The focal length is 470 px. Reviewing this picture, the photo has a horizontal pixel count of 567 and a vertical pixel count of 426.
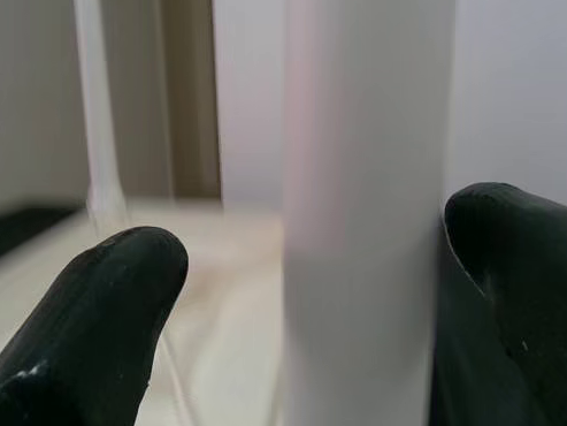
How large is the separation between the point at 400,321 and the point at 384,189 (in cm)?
2.6

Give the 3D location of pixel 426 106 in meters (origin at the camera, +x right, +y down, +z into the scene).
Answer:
(0.025, -0.018, 0.080)

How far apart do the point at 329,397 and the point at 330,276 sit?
2.5 centimetres

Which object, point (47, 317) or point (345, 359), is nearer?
point (47, 317)

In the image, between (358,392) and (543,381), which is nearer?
(543,381)

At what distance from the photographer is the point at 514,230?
0.276 ft

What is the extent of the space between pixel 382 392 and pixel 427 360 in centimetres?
1.3

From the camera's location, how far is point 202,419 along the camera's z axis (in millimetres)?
322

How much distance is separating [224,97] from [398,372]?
2.185 feet

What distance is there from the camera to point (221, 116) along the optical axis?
71.8cm

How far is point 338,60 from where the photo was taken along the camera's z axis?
7.5 centimetres

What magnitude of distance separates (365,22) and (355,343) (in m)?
0.057

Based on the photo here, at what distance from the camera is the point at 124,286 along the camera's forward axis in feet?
0.237

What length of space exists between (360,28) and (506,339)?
5.2 cm

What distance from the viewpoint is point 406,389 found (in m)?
0.093

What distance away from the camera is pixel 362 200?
3.21 inches

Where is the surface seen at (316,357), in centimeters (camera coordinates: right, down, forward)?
(0.6, 2.7, 9.0)

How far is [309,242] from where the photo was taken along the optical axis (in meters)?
0.086

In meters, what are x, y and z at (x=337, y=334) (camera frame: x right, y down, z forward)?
(0.010, 0.022, 0.088)

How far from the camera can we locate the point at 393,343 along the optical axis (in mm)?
89
